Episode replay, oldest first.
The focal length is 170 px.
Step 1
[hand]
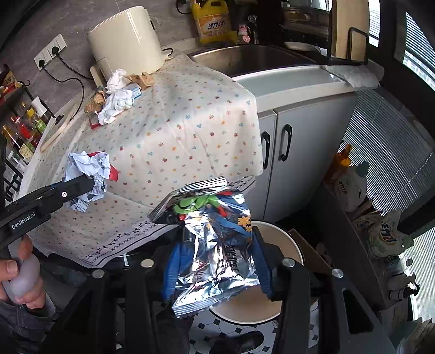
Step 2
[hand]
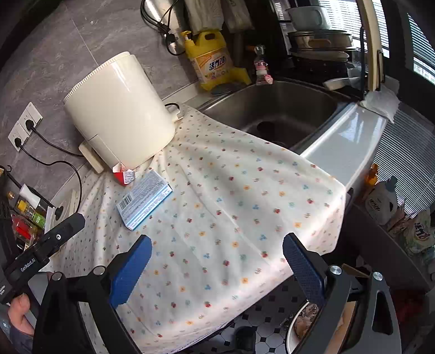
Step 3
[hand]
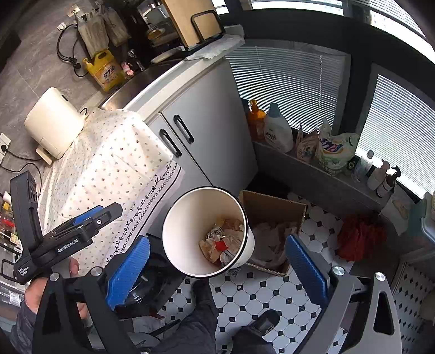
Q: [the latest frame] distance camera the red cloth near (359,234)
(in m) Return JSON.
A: {"value_m": 0.614}
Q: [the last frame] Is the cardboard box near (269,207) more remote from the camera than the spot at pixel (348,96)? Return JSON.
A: {"value": true}
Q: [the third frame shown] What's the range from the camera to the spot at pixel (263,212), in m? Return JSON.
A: {"value_m": 0.786}
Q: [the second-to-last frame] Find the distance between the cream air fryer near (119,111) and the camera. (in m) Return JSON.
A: {"value_m": 0.290}
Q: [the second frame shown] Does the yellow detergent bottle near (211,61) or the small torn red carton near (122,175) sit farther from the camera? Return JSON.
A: {"value": "yellow detergent bottle"}
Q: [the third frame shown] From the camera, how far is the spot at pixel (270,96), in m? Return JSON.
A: {"value_m": 0.720}
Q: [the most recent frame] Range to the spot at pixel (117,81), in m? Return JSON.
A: {"value_m": 0.654}
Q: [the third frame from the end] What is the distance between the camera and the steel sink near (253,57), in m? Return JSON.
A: {"value_m": 0.528}
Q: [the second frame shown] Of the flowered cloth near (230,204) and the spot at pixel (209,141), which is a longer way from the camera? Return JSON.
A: {"value": "spot at pixel (209,141)"}
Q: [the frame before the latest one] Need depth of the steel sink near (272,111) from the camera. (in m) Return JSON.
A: {"value_m": 0.541}
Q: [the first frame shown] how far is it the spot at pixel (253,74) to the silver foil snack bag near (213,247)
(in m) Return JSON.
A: {"value_m": 0.342}
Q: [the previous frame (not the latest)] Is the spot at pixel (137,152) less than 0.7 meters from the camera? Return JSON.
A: {"value": true}
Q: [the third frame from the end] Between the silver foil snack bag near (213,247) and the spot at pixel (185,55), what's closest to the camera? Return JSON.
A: {"value": "silver foil snack bag near (213,247)"}
